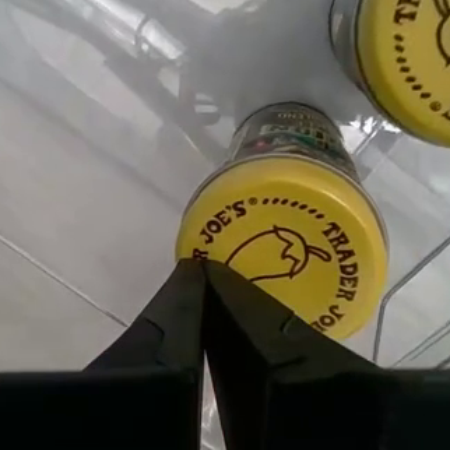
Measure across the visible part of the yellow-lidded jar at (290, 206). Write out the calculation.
True size ~ 4.3 cm
Opposite edges: (219, 170), (388, 256)
Size in the image = sqrt((388 - 219)**2 + (256 - 170)**2) = 190 px
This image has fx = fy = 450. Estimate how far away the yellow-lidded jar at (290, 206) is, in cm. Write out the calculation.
Depth = focal length * true size / size in the image = 450 * 4.3 / 190 = 10.2 cm
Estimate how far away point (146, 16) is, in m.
0.199
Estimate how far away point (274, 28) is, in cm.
19.0
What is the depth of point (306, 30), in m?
0.188
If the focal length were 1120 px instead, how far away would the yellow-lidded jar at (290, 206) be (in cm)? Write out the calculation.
Depth = focal length * true size / size in the image = 1120 * 4.3 / 190 = 25.3 cm
